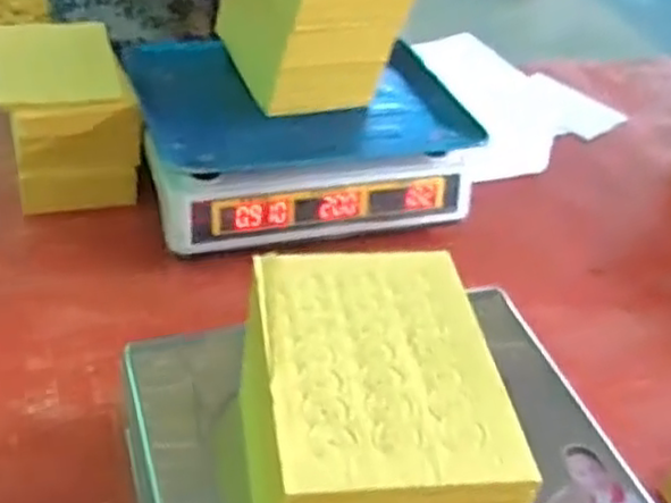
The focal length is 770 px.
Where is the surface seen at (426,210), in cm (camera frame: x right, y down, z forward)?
(9.0, -4.0, 78.6)

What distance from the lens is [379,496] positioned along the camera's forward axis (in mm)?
342

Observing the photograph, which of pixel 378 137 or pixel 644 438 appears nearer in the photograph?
pixel 644 438

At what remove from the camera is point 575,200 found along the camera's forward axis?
91.4cm

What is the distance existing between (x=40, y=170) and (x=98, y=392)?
0.815 ft

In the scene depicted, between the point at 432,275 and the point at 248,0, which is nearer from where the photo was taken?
the point at 432,275

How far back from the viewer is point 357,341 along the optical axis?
40.6cm

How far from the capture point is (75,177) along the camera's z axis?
746 mm

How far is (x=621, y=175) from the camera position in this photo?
98.2 centimetres

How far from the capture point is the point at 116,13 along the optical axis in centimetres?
107.0

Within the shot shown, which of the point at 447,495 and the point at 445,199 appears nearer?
the point at 447,495

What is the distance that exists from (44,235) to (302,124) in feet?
0.93

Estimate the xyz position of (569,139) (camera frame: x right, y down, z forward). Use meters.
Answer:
(0.291, -0.139, 1.003)

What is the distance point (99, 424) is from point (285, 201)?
0.893ft

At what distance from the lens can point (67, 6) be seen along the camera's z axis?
3.549ft

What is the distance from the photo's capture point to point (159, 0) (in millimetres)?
1039

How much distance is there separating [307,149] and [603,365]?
13.34 inches

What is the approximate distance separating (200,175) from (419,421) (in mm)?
394

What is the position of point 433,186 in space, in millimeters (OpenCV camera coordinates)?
(96, -64, 781)

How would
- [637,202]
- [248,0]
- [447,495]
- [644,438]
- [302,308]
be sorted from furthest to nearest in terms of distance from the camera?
[637,202]
[248,0]
[644,438]
[302,308]
[447,495]

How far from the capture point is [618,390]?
0.70 meters

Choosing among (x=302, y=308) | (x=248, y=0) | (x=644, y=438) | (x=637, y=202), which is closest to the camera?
(x=302, y=308)

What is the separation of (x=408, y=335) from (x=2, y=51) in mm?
527
